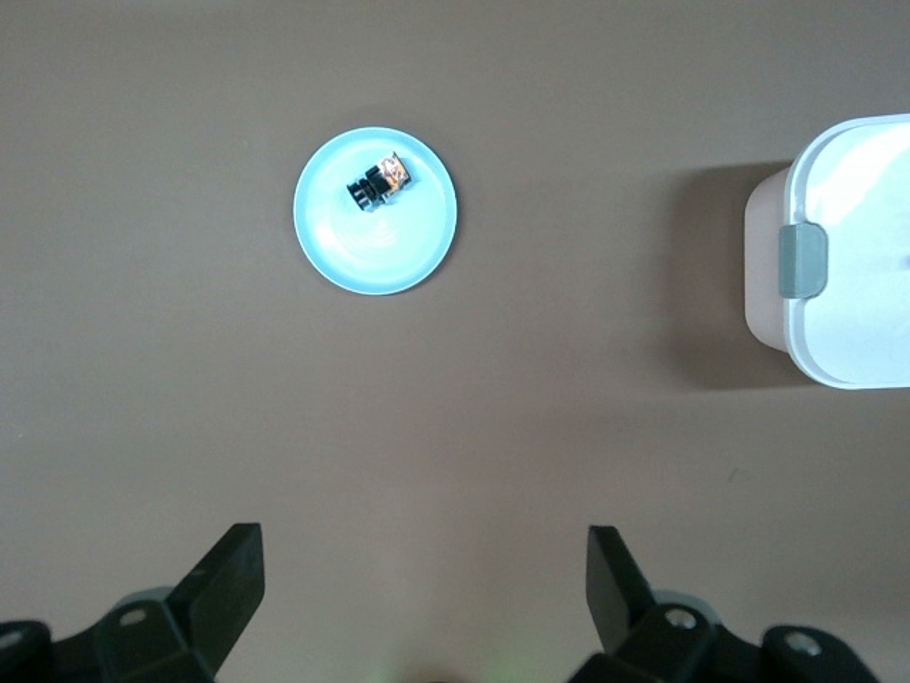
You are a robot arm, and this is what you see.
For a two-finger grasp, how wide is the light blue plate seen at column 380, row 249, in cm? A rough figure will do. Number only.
18
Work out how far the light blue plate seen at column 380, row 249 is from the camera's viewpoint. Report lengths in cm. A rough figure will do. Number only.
64
